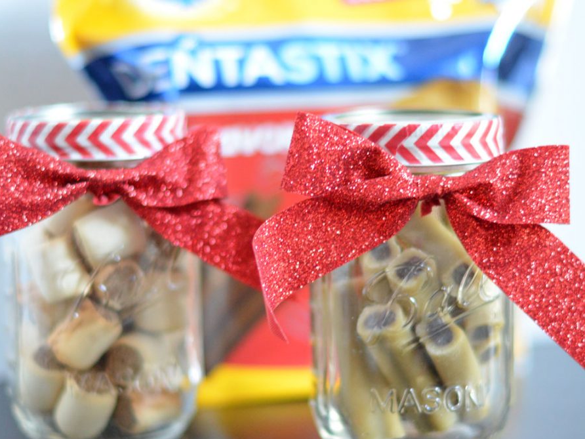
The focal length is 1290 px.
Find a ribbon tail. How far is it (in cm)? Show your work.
Pixel: (318, 243)
Opposite edges: (260, 275), (412, 199)
Size in the image = √((412 − 260)² + (275 − 199)²) = 170 px
True size ≈ 6.2 cm
Distance from the camera = focal length × true size ÷ size in the image = 1290 × 6.2 ÷ 170 = 47.0 cm
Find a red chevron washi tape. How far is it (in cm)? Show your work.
Pixel: (97, 131)
Opposite edges: (6, 130), (185, 131)
Size in the image = √((185 − 6)² + (131 − 130)²) = 179 px
True size ≈ 7.0 cm
Distance from the camera = focal length × true size ÷ size in the image = 1290 × 7.0 ÷ 179 = 50.4 cm
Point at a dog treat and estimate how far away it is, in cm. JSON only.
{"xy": [359, 375], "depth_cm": 49.4}
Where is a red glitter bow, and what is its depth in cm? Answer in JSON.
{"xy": [52, 186], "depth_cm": 49.5}
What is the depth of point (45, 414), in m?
0.523
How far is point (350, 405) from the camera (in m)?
0.498
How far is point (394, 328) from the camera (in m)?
0.486
